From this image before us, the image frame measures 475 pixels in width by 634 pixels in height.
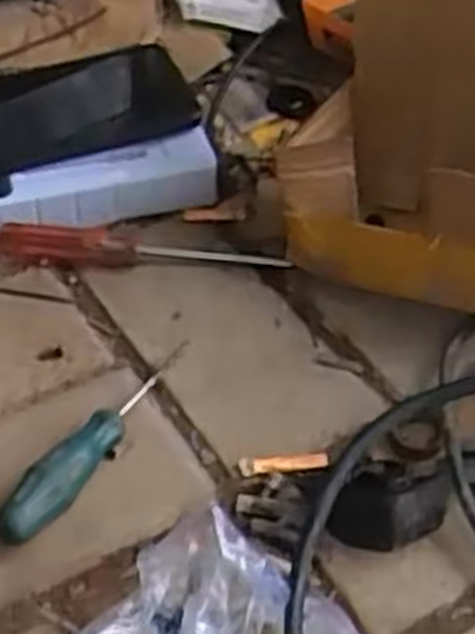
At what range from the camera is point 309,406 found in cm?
50.6

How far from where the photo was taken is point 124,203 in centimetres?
60.2

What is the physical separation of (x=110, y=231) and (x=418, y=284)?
181 mm

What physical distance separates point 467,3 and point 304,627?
13.06 inches

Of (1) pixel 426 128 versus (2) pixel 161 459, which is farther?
(1) pixel 426 128

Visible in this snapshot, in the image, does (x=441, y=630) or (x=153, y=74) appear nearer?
(x=441, y=630)

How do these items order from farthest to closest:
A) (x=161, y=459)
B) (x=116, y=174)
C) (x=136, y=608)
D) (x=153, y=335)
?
(x=116, y=174) > (x=153, y=335) > (x=161, y=459) > (x=136, y=608)

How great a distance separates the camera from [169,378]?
0.52 m

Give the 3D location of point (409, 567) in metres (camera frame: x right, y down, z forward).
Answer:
(0.077, 0.112, 0.448)

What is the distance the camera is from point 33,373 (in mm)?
520

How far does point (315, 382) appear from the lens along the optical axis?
1.698ft

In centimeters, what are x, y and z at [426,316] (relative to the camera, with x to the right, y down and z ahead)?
(10.0, 0.0, 53.5)

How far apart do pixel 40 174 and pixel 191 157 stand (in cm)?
9.1

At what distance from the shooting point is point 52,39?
0.72 meters

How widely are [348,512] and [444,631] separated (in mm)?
65

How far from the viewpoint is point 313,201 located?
0.55 metres

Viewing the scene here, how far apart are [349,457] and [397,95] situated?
0.24 m

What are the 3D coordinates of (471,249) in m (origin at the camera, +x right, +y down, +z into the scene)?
(0.115, -0.033, 0.495)

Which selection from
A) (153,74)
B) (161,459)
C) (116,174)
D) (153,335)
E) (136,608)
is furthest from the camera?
(153,74)

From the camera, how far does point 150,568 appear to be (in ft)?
1.39

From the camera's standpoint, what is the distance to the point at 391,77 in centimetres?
58.1

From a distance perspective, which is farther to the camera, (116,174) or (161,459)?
(116,174)
